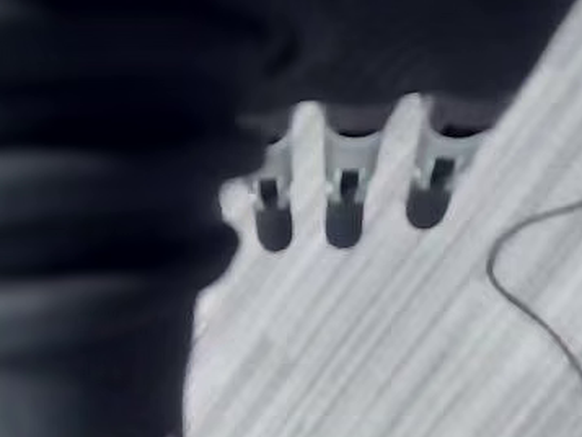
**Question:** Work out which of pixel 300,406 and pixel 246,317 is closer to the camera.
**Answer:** pixel 300,406

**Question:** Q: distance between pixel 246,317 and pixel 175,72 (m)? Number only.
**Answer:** 0.946

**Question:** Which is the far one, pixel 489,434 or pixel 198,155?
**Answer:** pixel 489,434

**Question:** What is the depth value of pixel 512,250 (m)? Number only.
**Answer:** 0.740

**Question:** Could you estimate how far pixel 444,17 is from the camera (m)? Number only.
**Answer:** 0.080

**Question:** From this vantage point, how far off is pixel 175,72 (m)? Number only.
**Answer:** 0.058

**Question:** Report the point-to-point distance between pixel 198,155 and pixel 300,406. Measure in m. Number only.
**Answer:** 0.825

